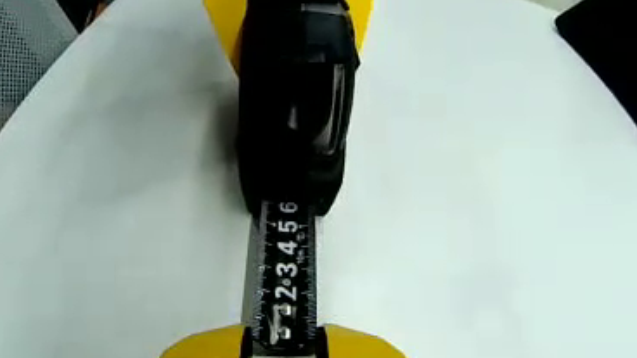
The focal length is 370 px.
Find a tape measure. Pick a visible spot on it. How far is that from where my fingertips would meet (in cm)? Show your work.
Where the fingertips would meet: at (296, 314), depth ~ 12.5 cm
Tape measure: at (283, 329), depth ~ 12.0 cm
Forward = object depth - fingertip depth = 12.0 - 12.5 = -0.5 cm
Right of the fingertips ~ -0.5 cm
Down from the fingertips ~ 0.3 cm
Total distance = sqrt(forward**2 + right**2 + down**2) = sqrt((-0.5)**2 + (-0.5)**2 + 0.3**2) = 0.8 cm
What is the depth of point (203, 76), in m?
0.247
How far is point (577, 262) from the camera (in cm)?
15.2
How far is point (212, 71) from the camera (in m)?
0.252
